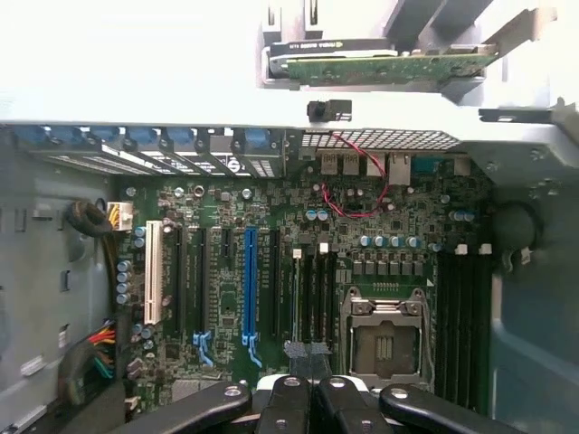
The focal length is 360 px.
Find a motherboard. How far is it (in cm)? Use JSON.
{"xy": [246, 279], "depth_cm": 30.4}
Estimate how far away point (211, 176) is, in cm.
31.1
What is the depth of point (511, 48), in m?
0.23
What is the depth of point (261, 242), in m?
0.31
